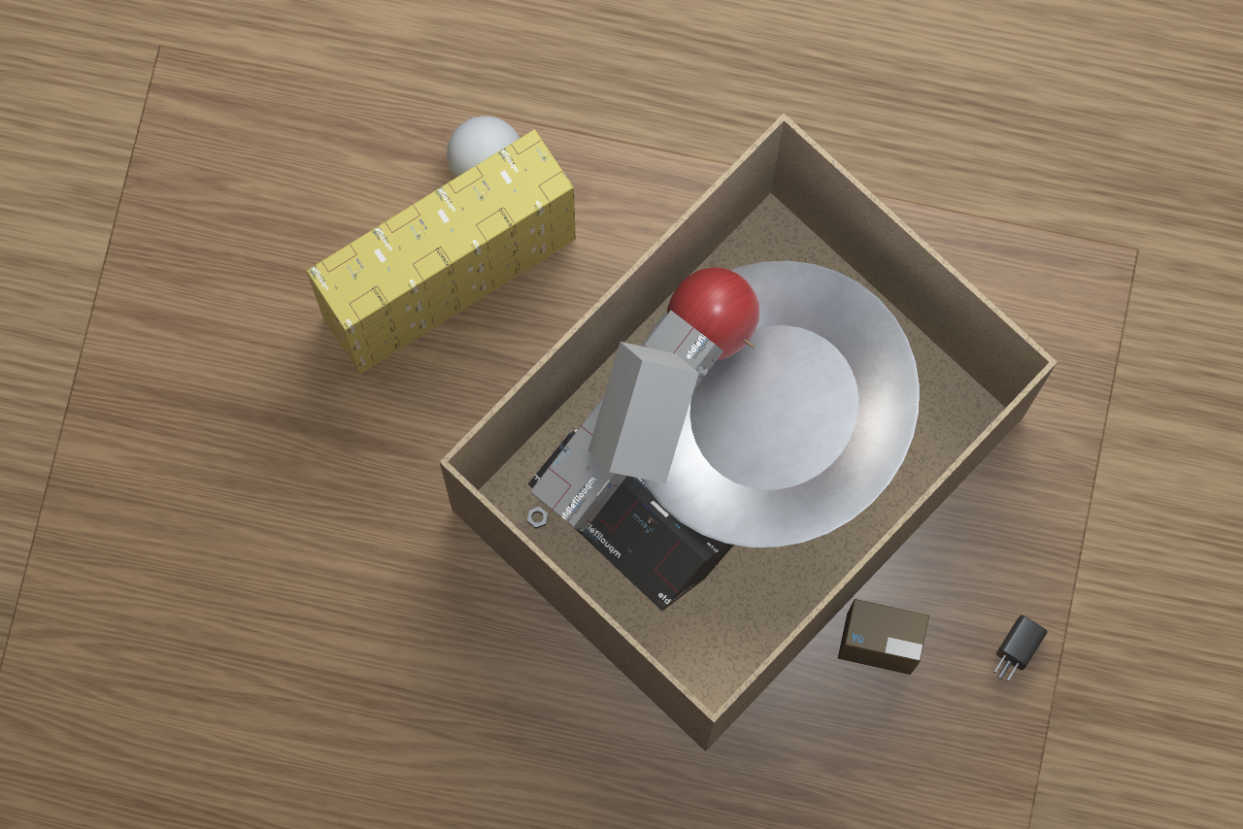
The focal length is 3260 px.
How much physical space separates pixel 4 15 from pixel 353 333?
49.43 inches

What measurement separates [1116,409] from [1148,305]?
0.13 m

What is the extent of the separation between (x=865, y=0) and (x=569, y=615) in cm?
126.7

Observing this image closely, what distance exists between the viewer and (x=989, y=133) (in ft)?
12.31

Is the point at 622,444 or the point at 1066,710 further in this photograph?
the point at 1066,710

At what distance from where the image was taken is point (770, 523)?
2.68 m

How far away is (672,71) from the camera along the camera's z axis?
3.76 meters

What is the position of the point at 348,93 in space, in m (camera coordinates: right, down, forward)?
(-0.241, -0.283, 2.880)

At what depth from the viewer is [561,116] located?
12.312ft

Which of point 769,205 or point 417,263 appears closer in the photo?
point 417,263

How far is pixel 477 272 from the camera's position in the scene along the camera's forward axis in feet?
9.03

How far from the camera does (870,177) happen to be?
374.0 centimetres

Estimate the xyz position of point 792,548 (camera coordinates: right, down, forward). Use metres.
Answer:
(0.147, 0.115, 2.796)

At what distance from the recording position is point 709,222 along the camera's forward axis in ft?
8.95

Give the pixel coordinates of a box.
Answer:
[446, 251]

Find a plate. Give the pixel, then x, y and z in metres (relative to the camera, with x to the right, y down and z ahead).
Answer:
(795, 414), at (0.145, 0.000, 2.711)

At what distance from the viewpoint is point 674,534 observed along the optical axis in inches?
105.61

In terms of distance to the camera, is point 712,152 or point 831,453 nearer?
point 831,453

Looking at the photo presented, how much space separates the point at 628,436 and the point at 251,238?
457 mm
